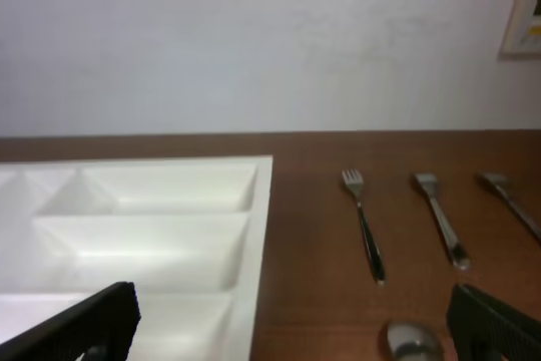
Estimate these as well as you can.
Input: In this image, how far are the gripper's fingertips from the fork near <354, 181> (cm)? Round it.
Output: 39
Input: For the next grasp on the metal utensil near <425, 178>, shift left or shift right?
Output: right
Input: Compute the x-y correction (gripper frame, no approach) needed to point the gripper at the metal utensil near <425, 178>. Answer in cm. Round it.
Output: right 19 / down 12
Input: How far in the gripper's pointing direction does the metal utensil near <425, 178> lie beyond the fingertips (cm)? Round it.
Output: 35
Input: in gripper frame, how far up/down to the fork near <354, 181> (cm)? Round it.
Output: down 13
